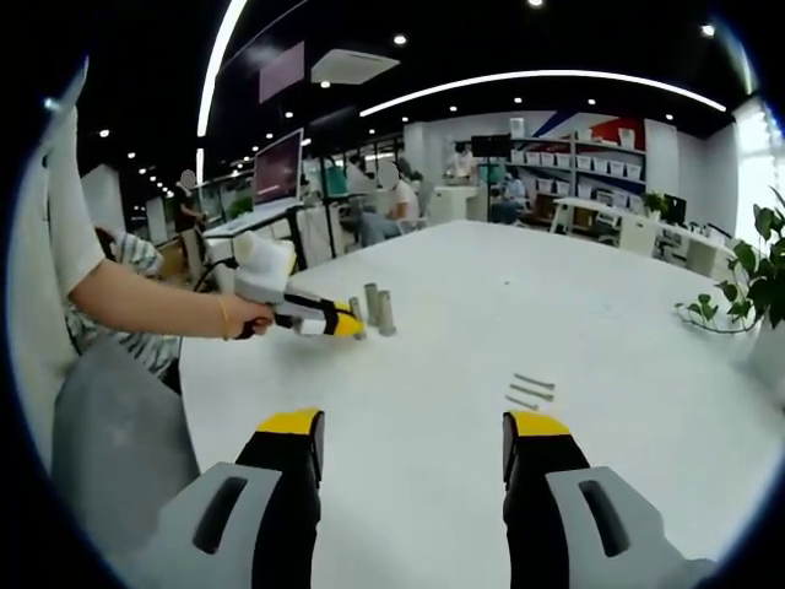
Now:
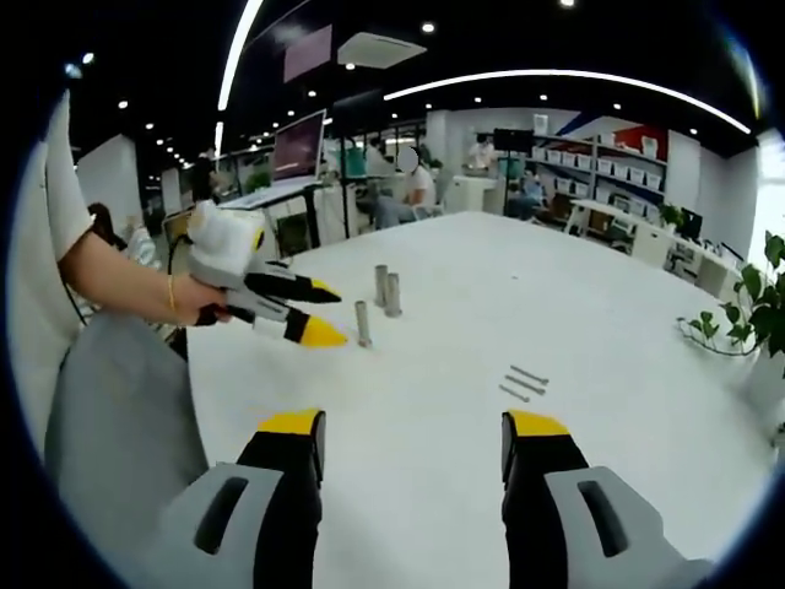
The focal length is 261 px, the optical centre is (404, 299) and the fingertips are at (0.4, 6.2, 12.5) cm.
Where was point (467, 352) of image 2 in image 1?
[467, 364]
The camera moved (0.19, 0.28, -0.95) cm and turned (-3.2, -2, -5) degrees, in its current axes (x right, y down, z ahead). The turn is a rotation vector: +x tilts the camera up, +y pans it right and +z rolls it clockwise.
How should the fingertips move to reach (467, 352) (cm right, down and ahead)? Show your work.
Same point in image 1: (467, 364)
Lens distortion: small
Without the rotation = (467, 364) rotated by (3.2, 2, 5) degrees = (471, 355)
Disparity in x = 471 − 467 = 4 px, too small to triangulate
Depth by eye ≈ 32.4 cm
Right of the camera ≈ 8.1 cm
Down from the camera ≈ 6.9 cm
Offset = (right, down, depth) − fingertips = (8.1, 6.9, 32.4) − (0.4, 6.2, 12.5) = (7.7, 0.7, 19.9) cm
Would the fingertips close on that exact spot? no
